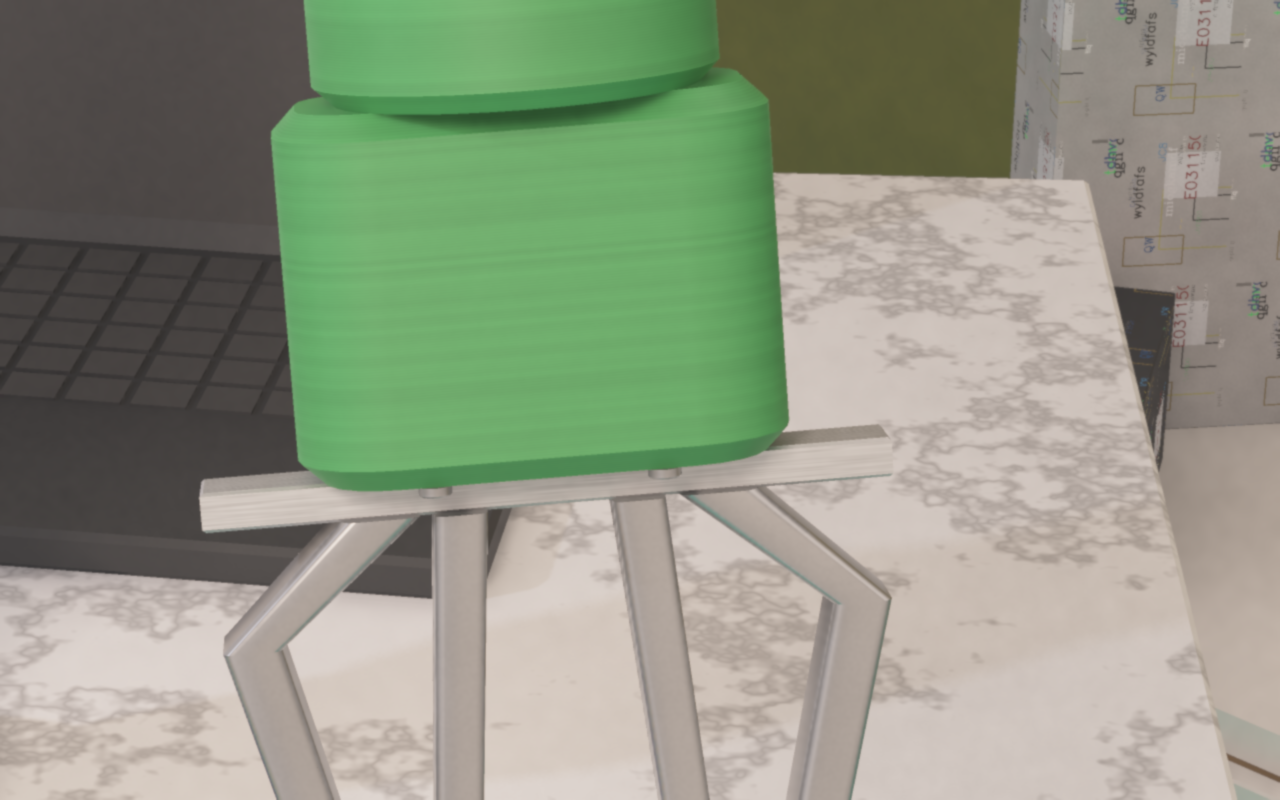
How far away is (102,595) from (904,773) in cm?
22.6

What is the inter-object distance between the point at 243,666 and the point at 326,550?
22mm

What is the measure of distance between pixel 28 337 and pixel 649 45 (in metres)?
0.70

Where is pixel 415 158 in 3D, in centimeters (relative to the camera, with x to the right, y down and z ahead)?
(-3.2, -3.5, 65.2)

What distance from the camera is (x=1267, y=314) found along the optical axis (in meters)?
1.87

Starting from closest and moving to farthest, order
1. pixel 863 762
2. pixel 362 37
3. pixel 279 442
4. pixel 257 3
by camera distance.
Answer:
1. pixel 362 37
2. pixel 863 762
3. pixel 279 442
4. pixel 257 3

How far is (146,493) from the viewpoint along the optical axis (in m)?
1.23

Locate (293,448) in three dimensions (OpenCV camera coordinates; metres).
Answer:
(-0.096, 0.014, 1.256)

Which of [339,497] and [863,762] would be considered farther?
[863,762]

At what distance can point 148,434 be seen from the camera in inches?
49.67

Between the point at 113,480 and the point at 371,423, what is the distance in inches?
23.02

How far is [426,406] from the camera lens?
0.66m

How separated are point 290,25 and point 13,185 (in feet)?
0.33

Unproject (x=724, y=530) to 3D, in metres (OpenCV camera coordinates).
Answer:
(0.023, 0.036, 1.242)

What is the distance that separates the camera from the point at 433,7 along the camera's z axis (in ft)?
2.10

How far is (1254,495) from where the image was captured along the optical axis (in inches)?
71.79

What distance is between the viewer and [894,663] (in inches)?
46.13

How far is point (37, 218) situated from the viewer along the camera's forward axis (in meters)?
1.39

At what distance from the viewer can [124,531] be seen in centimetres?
120.5

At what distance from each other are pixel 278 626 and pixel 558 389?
0.06 metres

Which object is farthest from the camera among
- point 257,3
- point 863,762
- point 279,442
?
point 257,3

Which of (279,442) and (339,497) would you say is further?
(279,442)
